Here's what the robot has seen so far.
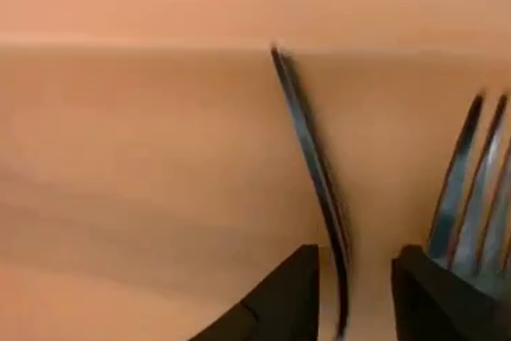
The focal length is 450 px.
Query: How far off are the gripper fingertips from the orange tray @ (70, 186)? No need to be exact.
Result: Roughly 7 centimetres.
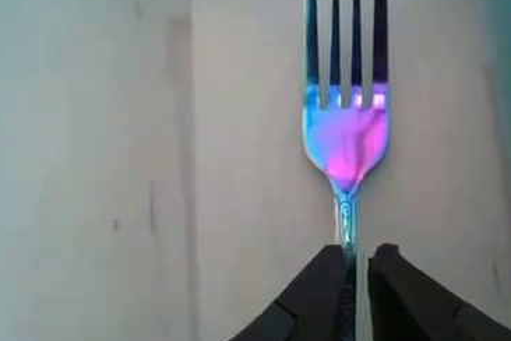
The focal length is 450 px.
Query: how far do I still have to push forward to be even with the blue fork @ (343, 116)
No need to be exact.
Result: About 3 centimetres, forward only.
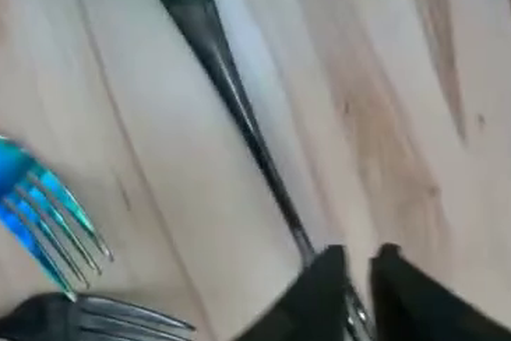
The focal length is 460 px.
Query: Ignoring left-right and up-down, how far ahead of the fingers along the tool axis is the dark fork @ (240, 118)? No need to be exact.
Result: Roughly 8 centimetres.
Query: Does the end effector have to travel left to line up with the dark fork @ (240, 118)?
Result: yes
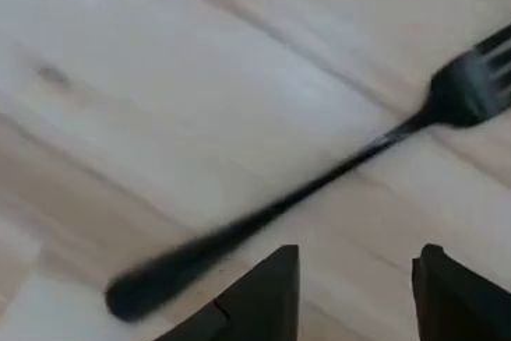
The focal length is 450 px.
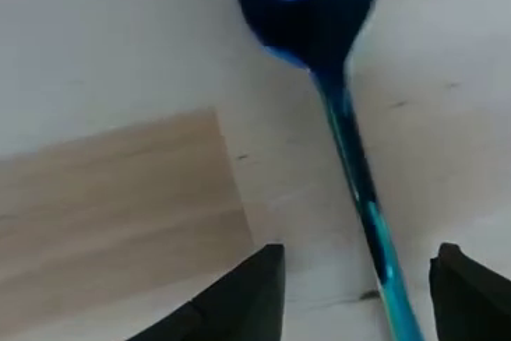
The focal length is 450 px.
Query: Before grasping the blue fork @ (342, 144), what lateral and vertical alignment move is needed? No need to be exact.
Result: The move is 0 centimetres to the left and 3 centimetres up.
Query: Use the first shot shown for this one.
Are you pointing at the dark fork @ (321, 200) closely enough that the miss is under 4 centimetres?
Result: yes
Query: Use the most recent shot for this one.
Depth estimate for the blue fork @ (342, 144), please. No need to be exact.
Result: Around 10 centimetres.
